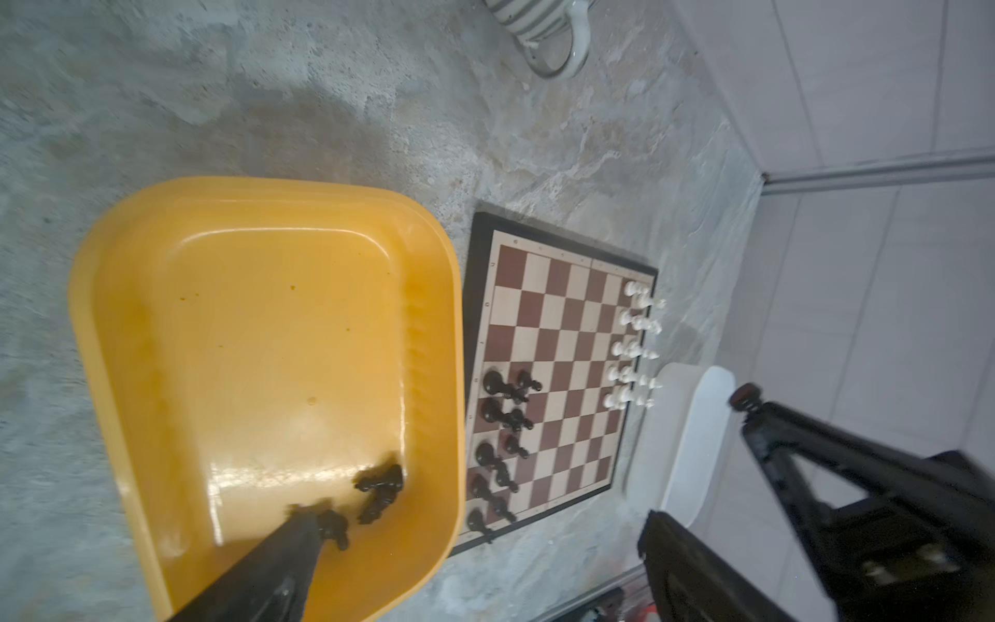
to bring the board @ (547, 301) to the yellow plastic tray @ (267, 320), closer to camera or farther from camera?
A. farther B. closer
B.
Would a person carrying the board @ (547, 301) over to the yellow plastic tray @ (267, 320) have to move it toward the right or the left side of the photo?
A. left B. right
A.
